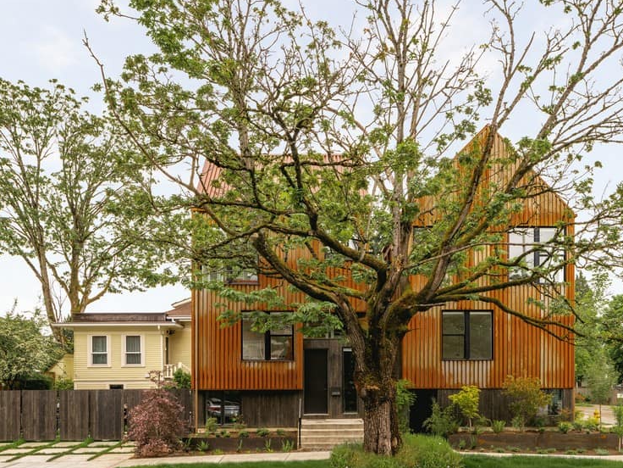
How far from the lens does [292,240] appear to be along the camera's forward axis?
16.2 meters

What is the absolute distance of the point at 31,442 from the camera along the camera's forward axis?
22113mm

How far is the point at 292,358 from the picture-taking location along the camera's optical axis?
21401 millimetres

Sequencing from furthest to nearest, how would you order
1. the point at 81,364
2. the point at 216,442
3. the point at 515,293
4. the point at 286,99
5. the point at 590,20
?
1. the point at 81,364
2. the point at 515,293
3. the point at 216,442
4. the point at 590,20
5. the point at 286,99

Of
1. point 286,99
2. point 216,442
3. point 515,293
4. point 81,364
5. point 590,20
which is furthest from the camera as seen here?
point 81,364

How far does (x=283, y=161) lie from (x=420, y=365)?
35.2 ft

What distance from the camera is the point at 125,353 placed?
105 feet

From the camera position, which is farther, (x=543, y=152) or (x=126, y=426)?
(x=126, y=426)

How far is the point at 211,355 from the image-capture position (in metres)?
21.4

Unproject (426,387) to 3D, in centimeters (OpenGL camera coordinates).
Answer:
(349, -465, -2107)

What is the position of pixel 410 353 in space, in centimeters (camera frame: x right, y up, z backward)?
(305, -365, -2127)

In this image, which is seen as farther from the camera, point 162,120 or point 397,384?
point 397,384

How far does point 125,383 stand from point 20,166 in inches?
415

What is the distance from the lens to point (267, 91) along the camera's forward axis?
488 inches

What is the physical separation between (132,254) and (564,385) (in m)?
20.4

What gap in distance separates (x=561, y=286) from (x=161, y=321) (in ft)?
61.6

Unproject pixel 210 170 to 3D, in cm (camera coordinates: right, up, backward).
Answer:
(-338, 212, -2382)

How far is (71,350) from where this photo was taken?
35.9 meters

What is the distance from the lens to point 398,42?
15175 mm

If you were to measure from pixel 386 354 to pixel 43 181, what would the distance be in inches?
868

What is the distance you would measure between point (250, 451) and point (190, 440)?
1.56 metres

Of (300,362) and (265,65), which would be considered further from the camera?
(300,362)

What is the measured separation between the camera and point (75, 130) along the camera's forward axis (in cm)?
3155
